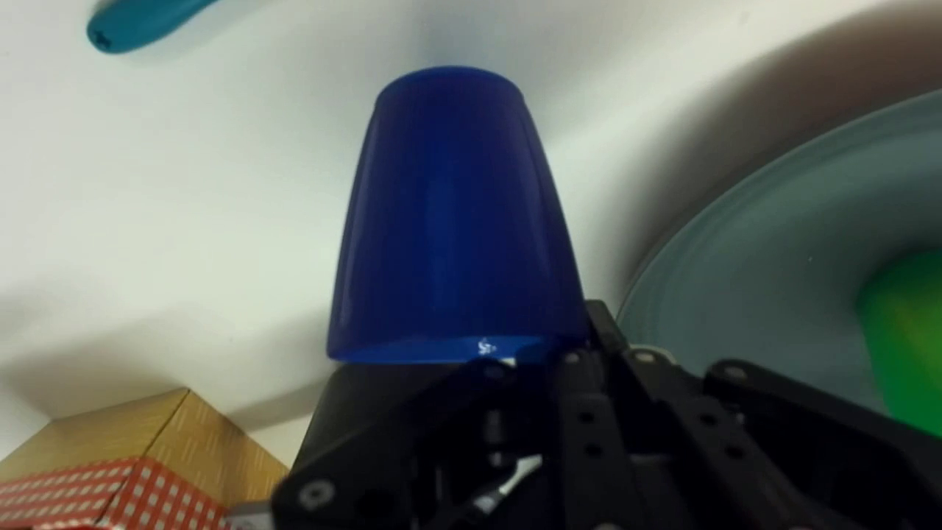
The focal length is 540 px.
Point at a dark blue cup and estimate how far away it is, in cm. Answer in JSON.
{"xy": [455, 221], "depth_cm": 13.7}
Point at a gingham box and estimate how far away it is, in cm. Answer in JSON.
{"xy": [118, 456], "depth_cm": 31.8}
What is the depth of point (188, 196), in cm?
25.3
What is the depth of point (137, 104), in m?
0.222
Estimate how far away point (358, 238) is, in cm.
14.7
